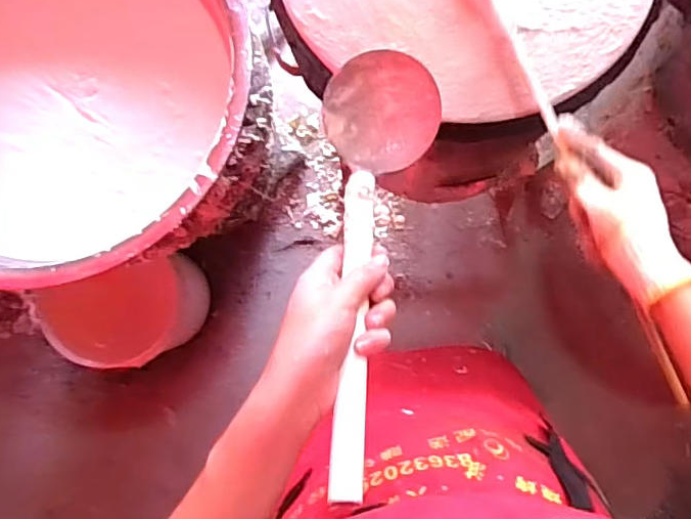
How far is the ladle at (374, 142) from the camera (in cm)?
42.1
